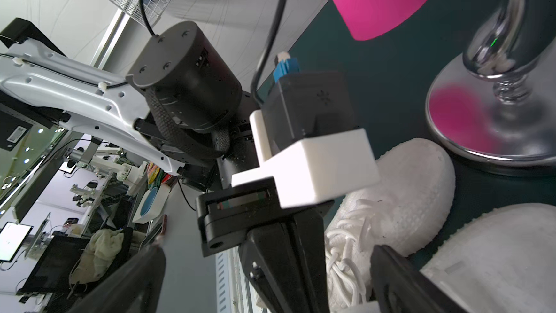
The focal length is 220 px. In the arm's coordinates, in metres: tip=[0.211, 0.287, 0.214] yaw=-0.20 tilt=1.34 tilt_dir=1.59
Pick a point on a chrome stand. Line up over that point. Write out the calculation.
Chrome stand: pixel (494, 134)
Going straight down, the gripper lands at: (322, 284)
Offset right in the picture ≈ 0.134 m
Offset up in the picture ≈ 0.117 m
Picture right, in the arm's axes = (cos(yaw), sin(yaw)) = (cos(-0.20), sin(-0.20)) = (0.980, -0.199)
Picture up, in the arm's axes = (-sin(yaw), cos(yaw)) = (0.199, 0.980)
Move = offset right × picture right + offset up × picture up = 0.134 × (0.980, -0.199) + 0.117 × (0.199, 0.980) = (0.155, 0.088) m
New position = tip + move = (0.211, 0.287) + (0.155, 0.088) = (0.366, 0.375) m
Length of the move = √(0.155² + 0.088²) = 0.178 m
Lined up to begin with (within 0.02 m)? 0.178 ≥ 0.02, so no
